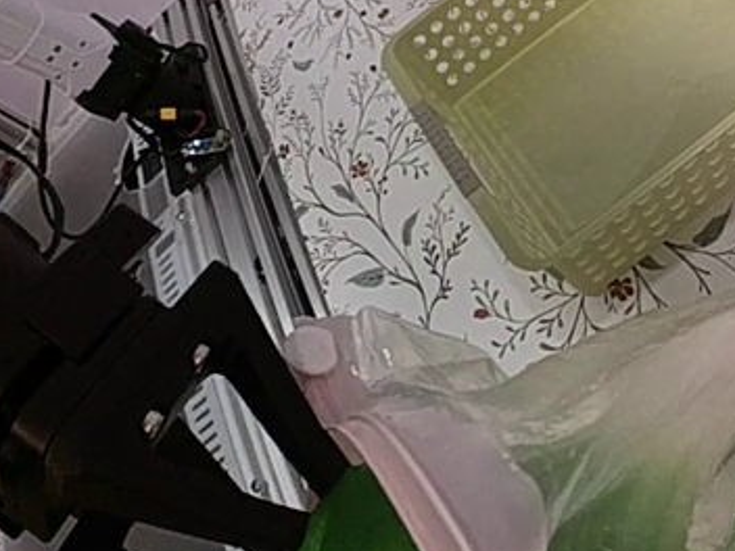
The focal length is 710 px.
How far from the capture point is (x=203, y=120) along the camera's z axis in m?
0.664

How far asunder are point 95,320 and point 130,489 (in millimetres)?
38

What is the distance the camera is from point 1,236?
0.579ft

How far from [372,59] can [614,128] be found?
0.237 metres

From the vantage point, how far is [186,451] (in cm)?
23.1

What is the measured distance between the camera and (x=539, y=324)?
1.378 feet

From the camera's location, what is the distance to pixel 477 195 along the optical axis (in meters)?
0.374

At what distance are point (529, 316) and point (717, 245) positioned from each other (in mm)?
122

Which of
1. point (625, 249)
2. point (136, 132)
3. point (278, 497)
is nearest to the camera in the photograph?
point (625, 249)

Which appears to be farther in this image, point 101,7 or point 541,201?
point 101,7

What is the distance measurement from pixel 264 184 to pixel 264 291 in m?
0.101

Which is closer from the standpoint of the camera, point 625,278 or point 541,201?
point 625,278

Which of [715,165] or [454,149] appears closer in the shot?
[715,165]

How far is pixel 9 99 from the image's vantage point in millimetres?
842

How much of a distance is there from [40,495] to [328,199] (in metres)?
0.425

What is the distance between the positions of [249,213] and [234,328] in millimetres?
449

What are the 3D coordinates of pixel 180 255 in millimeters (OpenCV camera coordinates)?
(-172, -17, 641)

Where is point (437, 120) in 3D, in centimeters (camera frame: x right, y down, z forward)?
(4.0, -9.0, 40.6)

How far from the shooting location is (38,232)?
0.824 meters

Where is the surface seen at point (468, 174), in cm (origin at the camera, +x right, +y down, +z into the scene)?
(5.5, -5.5, 38.2)

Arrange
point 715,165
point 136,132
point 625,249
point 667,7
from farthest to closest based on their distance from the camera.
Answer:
point 136,132
point 667,7
point 625,249
point 715,165

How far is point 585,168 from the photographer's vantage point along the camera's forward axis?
0.433m

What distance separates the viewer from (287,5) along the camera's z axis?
690 millimetres
